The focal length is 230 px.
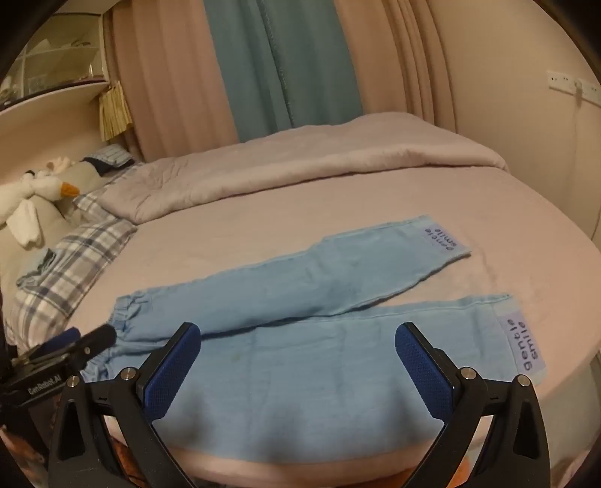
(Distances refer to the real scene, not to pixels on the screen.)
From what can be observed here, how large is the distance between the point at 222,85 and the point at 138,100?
650 mm

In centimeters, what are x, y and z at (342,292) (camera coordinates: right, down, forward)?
(5.4, 4.4, 29.3)

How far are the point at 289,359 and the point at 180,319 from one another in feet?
0.60

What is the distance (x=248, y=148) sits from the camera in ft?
3.78

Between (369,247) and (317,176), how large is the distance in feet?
1.29

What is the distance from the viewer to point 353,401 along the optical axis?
0.20 meters

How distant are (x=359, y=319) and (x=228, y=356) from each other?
174mm

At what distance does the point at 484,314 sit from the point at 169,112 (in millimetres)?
1838

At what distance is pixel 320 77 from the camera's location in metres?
1.08

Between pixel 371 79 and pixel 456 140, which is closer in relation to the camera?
pixel 456 140

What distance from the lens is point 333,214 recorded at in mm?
513

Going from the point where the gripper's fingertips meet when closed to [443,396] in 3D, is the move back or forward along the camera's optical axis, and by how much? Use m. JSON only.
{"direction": "back", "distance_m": 0.069}

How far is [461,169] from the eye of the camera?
58.4cm

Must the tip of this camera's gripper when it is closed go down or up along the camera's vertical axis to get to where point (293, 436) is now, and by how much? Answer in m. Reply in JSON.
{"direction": "down", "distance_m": 0.138}

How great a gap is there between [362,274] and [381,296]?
0.145 ft

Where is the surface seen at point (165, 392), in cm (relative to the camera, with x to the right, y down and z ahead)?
(-5.2, 5.2, 6.8)

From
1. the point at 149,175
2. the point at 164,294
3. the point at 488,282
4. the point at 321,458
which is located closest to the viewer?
the point at 321,458

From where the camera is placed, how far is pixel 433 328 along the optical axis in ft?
0.78

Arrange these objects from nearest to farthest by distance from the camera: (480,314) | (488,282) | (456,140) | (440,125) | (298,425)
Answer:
(298,425)
(480,314)
(488,282)
(456,140)
(440,125)

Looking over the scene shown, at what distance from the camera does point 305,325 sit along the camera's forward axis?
0.29m

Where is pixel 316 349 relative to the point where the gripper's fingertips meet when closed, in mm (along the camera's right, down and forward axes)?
(18, 70, 129)

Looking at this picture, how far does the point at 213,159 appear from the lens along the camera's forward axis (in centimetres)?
114.9

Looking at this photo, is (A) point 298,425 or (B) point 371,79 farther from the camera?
(B) point 371,79

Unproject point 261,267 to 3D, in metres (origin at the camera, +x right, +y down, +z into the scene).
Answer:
(-0.068, 0.016, 0.408)

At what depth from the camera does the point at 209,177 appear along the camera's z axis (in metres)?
0.80

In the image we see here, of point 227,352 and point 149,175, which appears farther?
point 149,175

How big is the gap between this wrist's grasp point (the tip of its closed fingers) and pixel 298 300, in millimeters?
167
